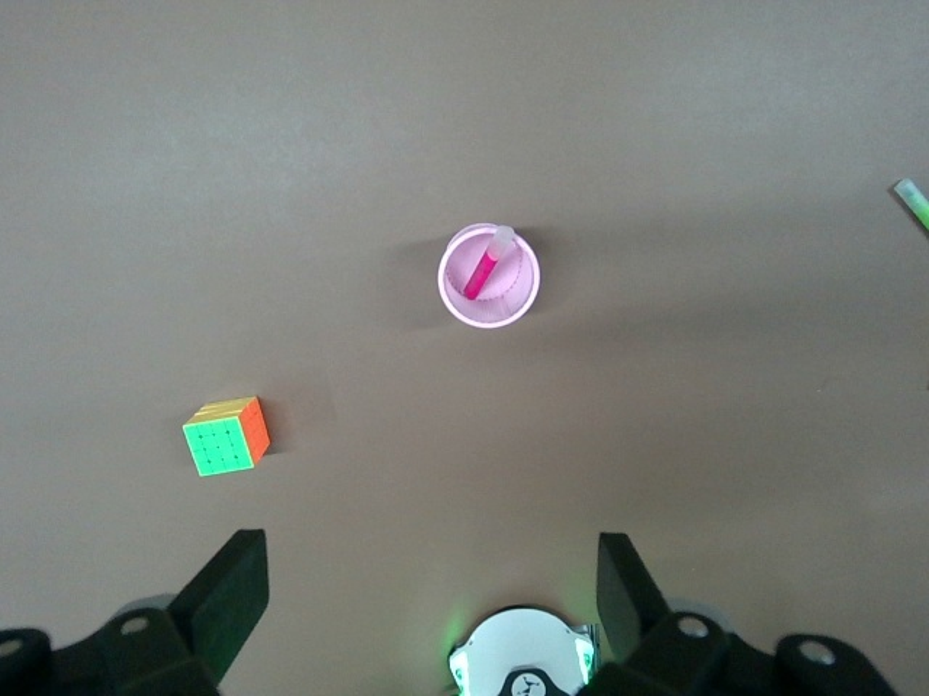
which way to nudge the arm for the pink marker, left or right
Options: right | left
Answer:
right
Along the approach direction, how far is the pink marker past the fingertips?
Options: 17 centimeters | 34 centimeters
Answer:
34 centimeters
